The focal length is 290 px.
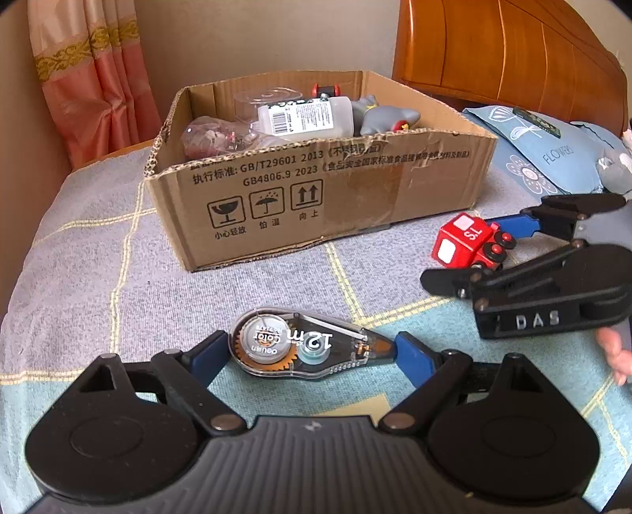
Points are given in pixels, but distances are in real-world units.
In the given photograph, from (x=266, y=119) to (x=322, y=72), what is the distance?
0.17m

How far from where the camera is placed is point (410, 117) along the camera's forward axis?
242mm

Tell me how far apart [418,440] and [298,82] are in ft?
1.30

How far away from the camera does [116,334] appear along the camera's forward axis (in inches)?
6.04

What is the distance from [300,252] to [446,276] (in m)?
0.10

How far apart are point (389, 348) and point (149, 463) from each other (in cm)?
12.2

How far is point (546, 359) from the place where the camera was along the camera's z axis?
5.73 inches

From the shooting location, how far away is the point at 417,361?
0.12 metres

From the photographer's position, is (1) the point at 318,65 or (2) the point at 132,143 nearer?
(2) the point at 132,143

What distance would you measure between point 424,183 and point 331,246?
0.271ft

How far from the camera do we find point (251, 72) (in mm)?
732

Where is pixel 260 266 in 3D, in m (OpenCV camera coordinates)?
(-0.034, 0.000, 0.192)

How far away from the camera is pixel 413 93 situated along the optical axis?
0.882 feet

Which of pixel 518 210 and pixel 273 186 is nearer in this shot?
pixel 273 186

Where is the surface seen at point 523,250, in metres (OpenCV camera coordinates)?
(0.189, -0.014, 0.215)

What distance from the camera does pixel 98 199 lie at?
0.793ft

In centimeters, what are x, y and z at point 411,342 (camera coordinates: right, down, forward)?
(4.5, 3.5, 12.7)

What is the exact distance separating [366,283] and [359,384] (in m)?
0.07

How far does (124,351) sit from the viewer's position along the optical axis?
0.15 m

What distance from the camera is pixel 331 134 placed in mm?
248

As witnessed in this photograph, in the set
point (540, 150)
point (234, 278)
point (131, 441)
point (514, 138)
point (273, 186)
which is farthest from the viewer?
point (514, 138)

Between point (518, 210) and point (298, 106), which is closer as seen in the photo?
point (298, 106)

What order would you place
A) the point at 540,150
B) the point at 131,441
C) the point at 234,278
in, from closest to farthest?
the point at 131,441, the point at 234,278, the point at 540,150
